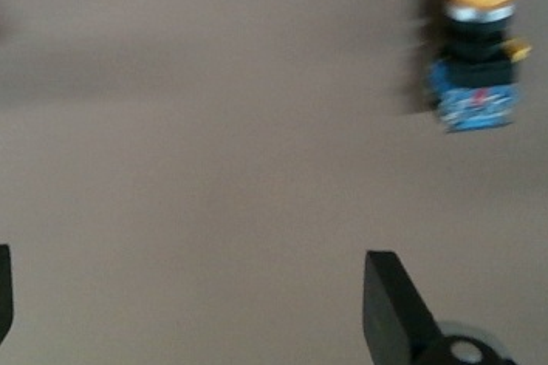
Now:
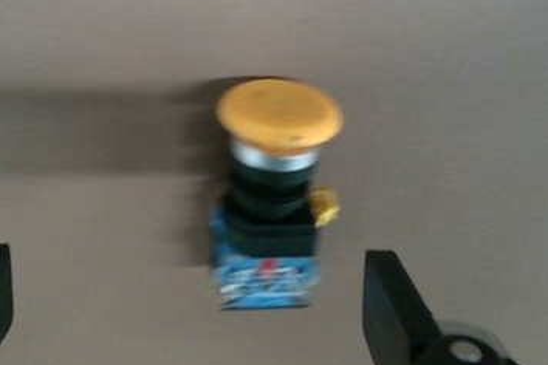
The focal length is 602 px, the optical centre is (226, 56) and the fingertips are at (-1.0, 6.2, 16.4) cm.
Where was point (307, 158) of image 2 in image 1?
[507, 10]
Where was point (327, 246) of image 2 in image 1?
[524, 76]
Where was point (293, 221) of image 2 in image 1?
[497, 59]
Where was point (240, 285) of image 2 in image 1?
[460, 112]
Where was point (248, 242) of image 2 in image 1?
[464, 78]
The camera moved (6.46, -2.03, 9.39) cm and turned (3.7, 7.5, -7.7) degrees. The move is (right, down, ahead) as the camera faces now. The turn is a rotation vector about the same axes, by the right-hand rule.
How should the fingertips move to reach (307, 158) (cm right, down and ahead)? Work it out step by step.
Match in image 1: (507, 10)
Lens distortion: small
Corrected for the turn = (507, 10) rotated by (-3.7, -7.5, 7.7) degrees = (417, 81)
Disparity in x = 417 − 307 = 110 px
Pixels from centre = 417 − 226 = 191 px
Depth = (focal length × move right − pixels from centre × move ahead) ÷ disparity = (602 × 6.46 − 191 × 9.39) ÷ 110 = (3888.92 − 1793.49) ÷ 110 = 2095.43 ÷ 110 = 19.0 cm
Right of the camera = (x − centre x) × depth ÷ focal length = (307 − 226) × 19.0 ÷ 602 = 2.6 cm
Down from the camera = (y − centre y) × depth ÷ focal length = (158 − 56) × 19.0 ÷ 602 = 3.2 cm
Offset = (right, down, depth) − fingertips = (2.6, 3.2, 19.0) − (-1.0, 6.2, 16.4) = (3.6, -3.0, 2.6) cm
Would the fingertips close on that exact spot? no
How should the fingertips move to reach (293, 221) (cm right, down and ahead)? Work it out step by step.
Match in image 1: (497, 59)
Lens distortion: small
Corrected for the turn = (497, 59) rotated by (-3.7, -7.5, 7.7) degrees = (403, 126)
Disparity in x = 403 − 293 = 110 px
Pixels from centre = 403 − 226 = 177 px
Depth = (focal length × move right − pixels from centre × move ahead) ÷ disparity = (602 × 6.46 − 177 × 9.39) ÷ 110 = (3888.92 − 1662.03) ÷ 110 = 2226.89 ÷ 110 = 20.2 cm
Right of the camera = (x − centre x) × depth ÷ focal length = (293 − 226) × 20.2 ÷ 602 = 2.2 cm
Down from the camera = (y − centre y) × depth ÷ focal length = (221 − 56) × 20.2 ÷ 602 = 5.5 cm
Offset = (right, down, depth) − fingertips = (2.2, 5.5, 20.2) − (-1.0, 6.2, 16.4) = (3.2, -0.7, 3.8) cm
Would the fingertips close on that exact spot? no
